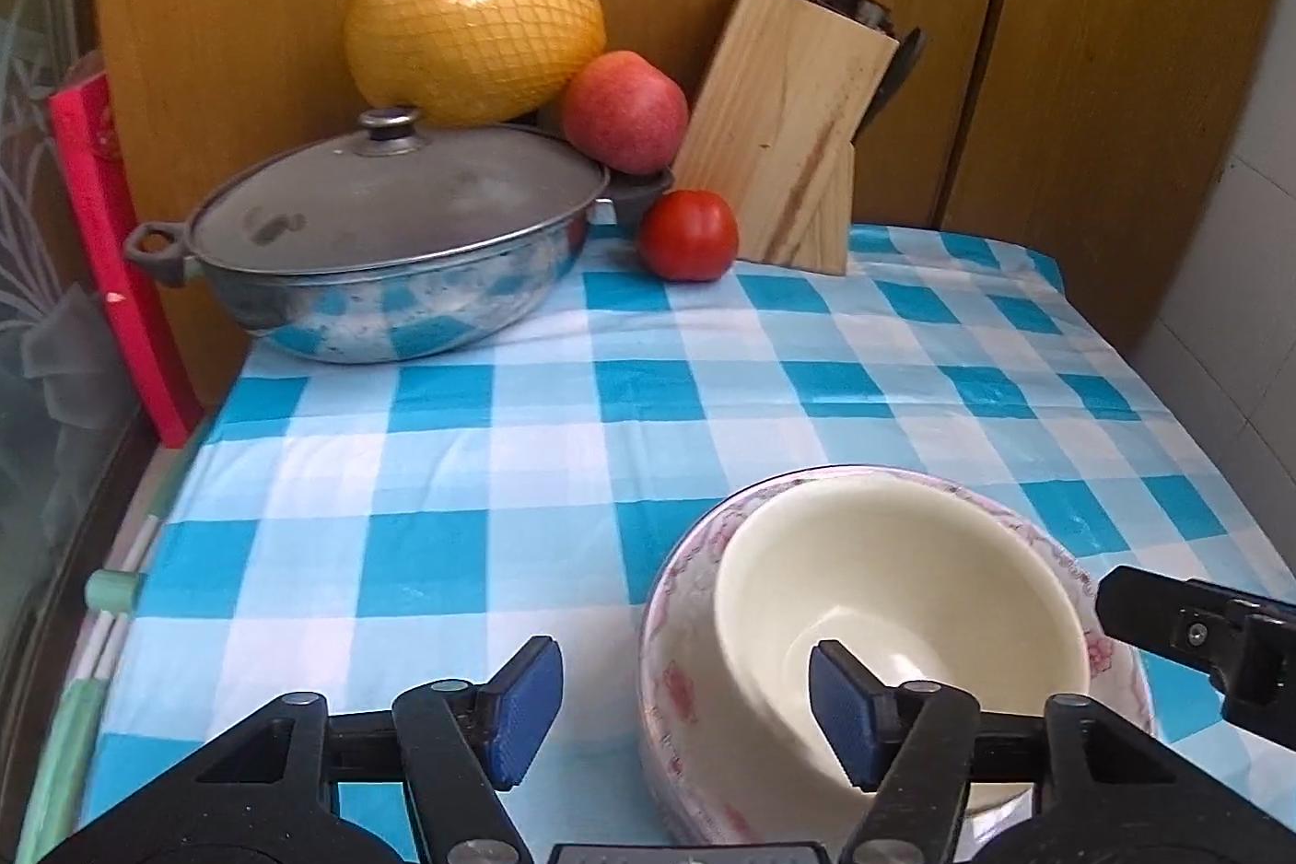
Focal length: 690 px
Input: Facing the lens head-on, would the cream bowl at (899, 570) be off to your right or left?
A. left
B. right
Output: A.
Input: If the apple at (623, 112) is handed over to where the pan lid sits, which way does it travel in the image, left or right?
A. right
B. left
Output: B.
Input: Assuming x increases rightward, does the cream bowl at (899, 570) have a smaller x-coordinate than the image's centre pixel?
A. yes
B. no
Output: B.
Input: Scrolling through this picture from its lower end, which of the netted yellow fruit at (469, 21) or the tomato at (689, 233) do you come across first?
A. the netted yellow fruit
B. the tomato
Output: B.
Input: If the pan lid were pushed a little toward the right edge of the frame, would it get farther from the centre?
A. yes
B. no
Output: B.
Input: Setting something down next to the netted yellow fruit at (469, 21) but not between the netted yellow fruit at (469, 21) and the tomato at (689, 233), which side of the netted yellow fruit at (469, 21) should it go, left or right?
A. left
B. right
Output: A.
